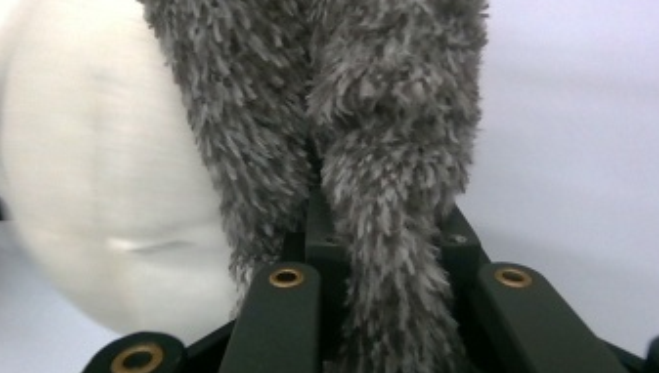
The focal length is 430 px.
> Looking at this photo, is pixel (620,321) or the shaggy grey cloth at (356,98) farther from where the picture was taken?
Pixel (620,321), I'd say.
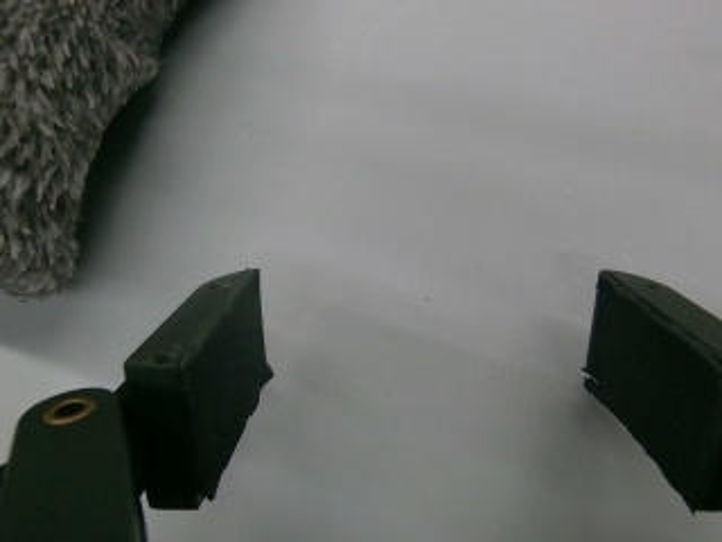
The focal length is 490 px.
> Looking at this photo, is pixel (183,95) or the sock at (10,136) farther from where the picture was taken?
Pixel (183,95), I'd say.
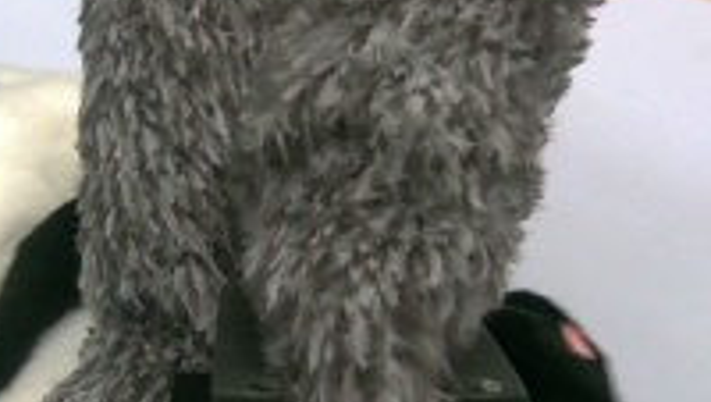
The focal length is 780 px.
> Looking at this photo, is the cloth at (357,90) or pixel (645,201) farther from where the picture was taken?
Pixel (645,201), I'd say.
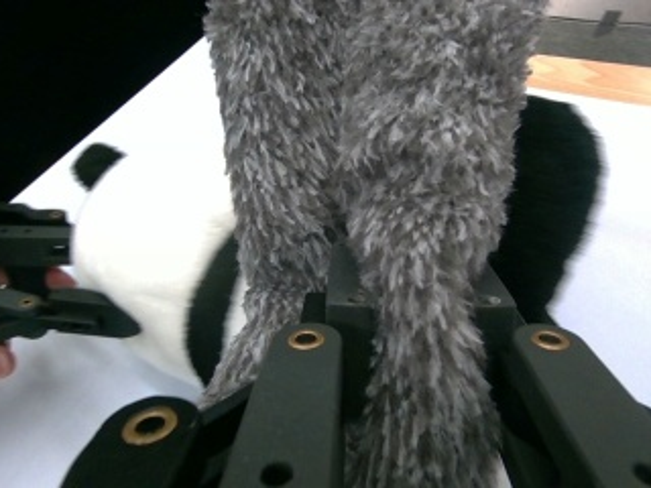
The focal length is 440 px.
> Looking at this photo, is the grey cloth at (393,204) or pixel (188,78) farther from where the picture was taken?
Pixel (188,78), I'd say.
